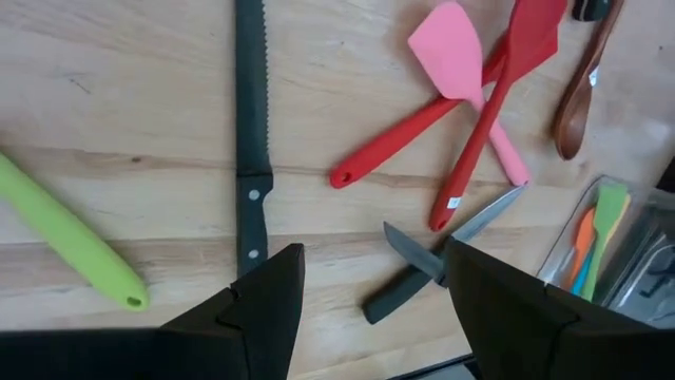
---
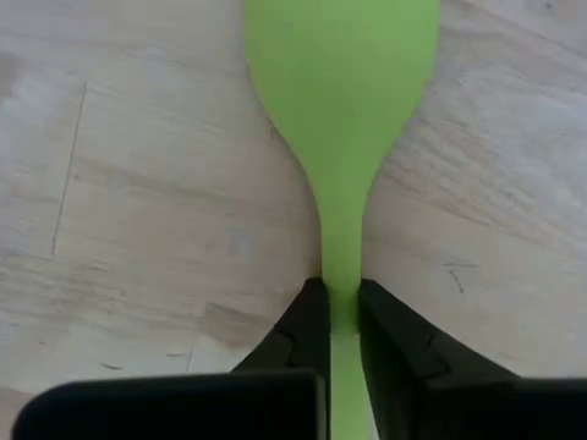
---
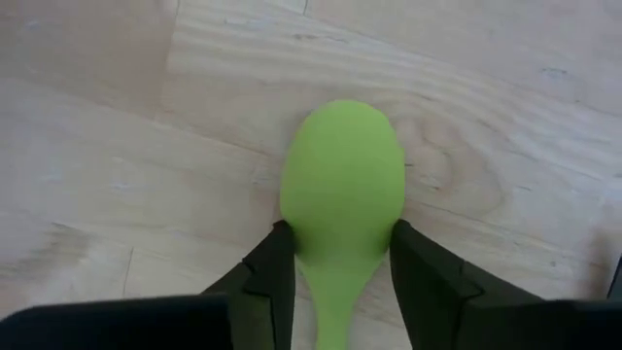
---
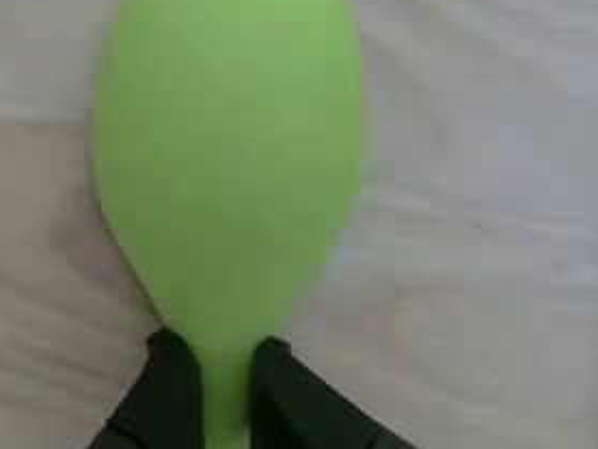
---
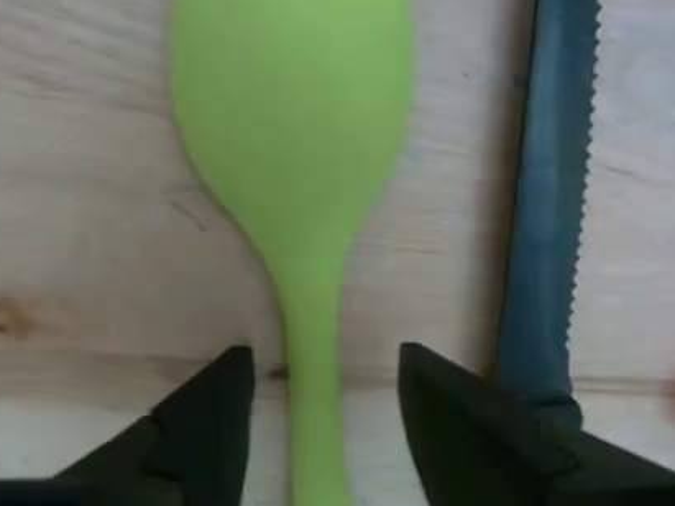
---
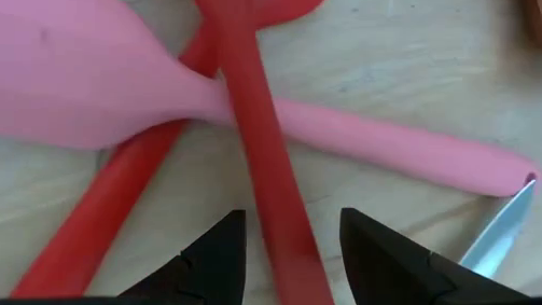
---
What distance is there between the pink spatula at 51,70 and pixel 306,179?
7.5 centimeters.
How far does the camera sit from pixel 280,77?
10.4 centimeters.
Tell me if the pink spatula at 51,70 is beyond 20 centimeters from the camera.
No.
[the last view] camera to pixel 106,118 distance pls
8.1 centimeters.
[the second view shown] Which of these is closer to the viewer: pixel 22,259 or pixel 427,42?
Pixel 427,42.
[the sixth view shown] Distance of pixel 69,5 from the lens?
7.4 centimeters.
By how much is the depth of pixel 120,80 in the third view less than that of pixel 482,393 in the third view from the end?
2.3 centimeters.
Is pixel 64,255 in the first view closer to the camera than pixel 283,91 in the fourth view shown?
No.
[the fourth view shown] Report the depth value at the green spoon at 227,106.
10.4 centimeters.
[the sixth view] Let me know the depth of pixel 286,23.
10.2 centimeters.
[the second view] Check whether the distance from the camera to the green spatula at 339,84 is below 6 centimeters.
No.
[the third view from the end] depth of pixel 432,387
12.0 centimeters.
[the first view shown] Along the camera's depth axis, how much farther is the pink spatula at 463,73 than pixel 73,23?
8.3 centimeters.
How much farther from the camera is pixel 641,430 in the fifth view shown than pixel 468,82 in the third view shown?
4.4 centimeters.
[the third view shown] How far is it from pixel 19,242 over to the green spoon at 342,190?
11.4 centimeters.
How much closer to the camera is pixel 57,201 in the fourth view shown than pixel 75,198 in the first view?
6.0 centimeters.
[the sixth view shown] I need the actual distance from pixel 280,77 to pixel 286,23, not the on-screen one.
1.5 centimeters.
